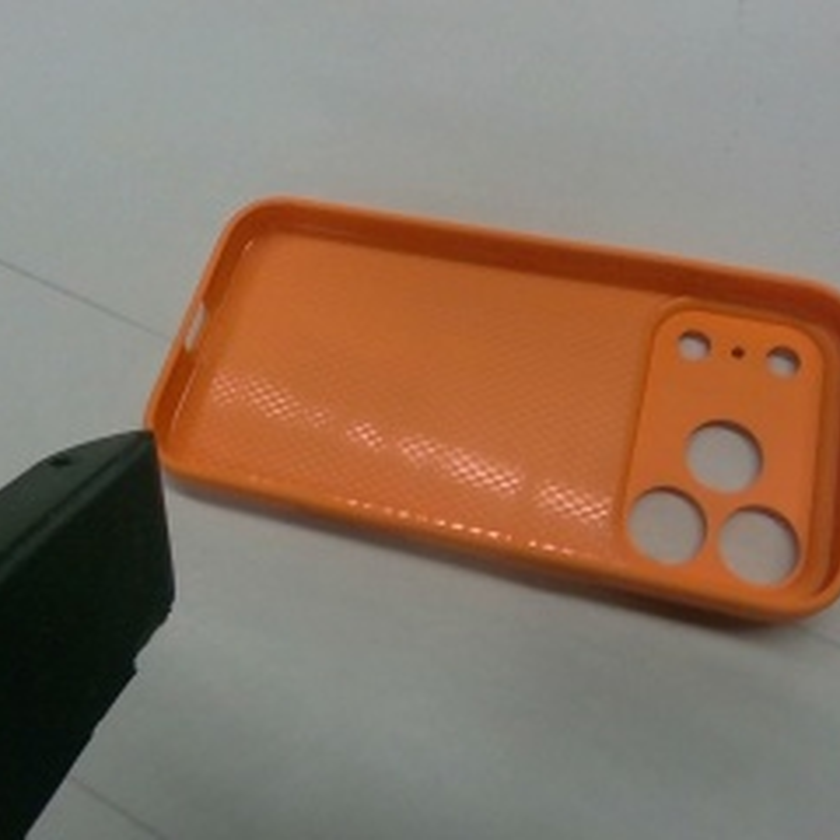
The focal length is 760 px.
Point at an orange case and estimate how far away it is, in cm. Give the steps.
Pixel: (428, 379)
Endpoints: (486, 554), (553, 242)
Size in pixels = √((553 - 486)² + (554 - 242)²) = 319 px
Physical size ≈ 7.7 cm
Distance = focal length · physical size / size in pixels = 760 · 7.7 / 319 = 18.3 cm
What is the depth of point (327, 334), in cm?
18.8
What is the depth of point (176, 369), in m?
0.181
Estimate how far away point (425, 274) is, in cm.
19.2
